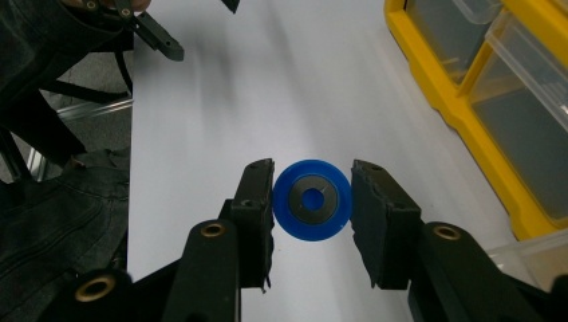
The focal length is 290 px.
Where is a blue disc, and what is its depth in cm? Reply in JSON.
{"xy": [312, 188], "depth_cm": 8.8}
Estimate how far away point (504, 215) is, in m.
0.215
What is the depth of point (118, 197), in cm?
32.7
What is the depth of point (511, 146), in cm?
20.2
